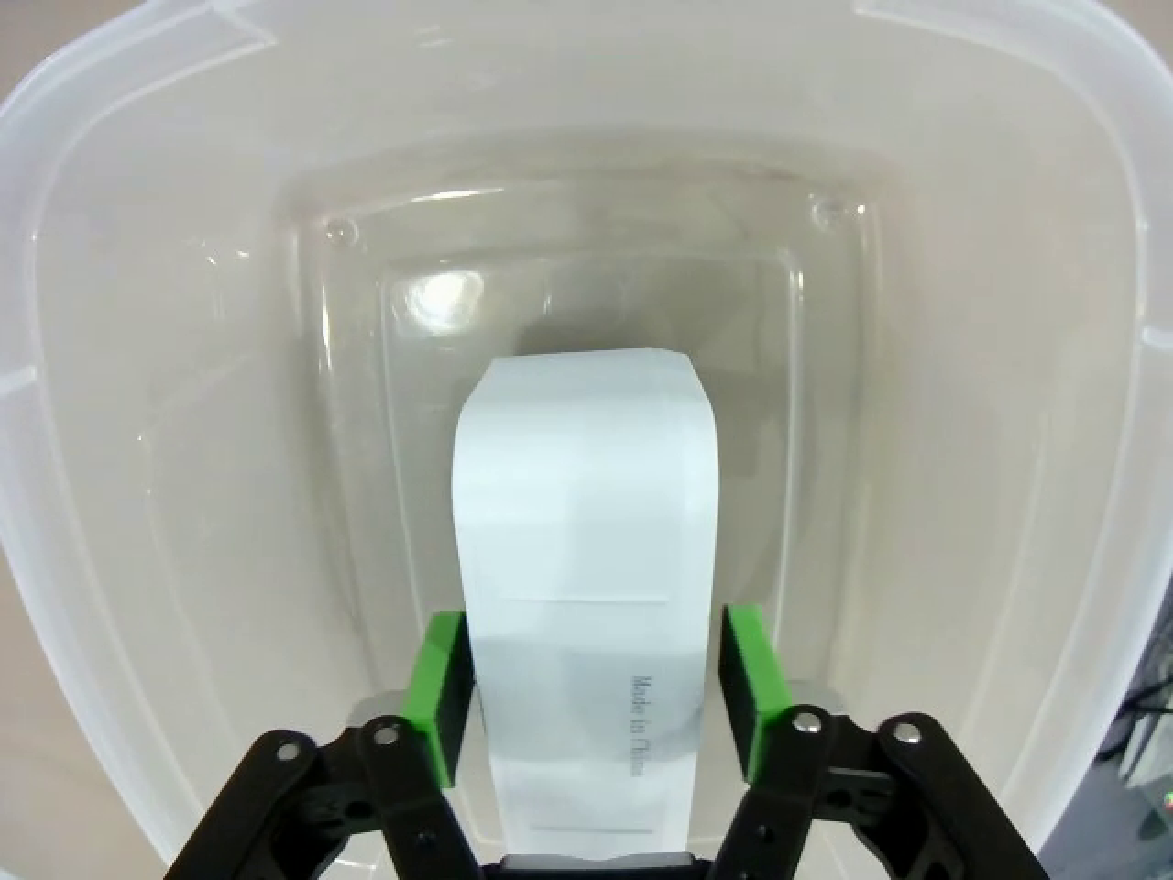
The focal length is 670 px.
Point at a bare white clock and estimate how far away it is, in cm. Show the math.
Pixel: (583, 585)
Edge pixels: (465, 610), (711, 600)
Size in pixels = sqrt((711 - 465)^2 + (610 - 600)^2) = 246 px
Actual size ≈ 4.2 cm
Distance from the camera = focal length * actual size / size in pixels = 670 * 4.2 / 246 = 11.4 cm
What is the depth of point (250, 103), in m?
0.097
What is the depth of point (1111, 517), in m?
0.093
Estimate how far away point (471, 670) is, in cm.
13.2
